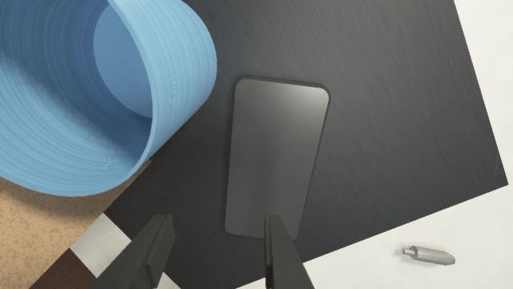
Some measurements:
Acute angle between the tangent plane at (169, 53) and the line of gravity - 0°
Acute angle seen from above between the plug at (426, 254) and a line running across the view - 10°
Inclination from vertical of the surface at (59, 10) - 1°
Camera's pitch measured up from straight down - 24°
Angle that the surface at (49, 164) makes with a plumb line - 0°
